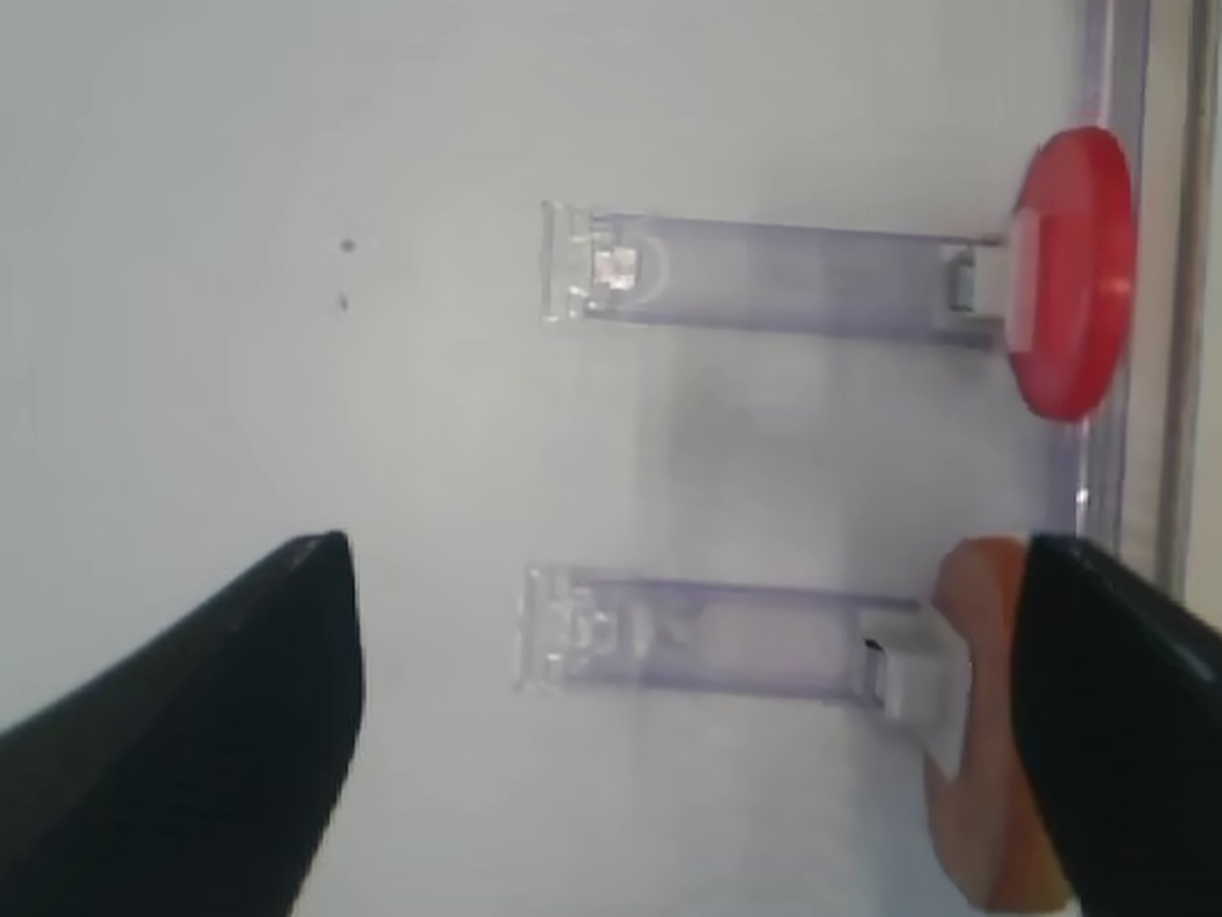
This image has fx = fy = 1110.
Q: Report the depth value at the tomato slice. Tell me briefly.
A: Its depth is about 29.3 cm.
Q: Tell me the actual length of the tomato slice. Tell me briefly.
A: Probably 8.0 cm.
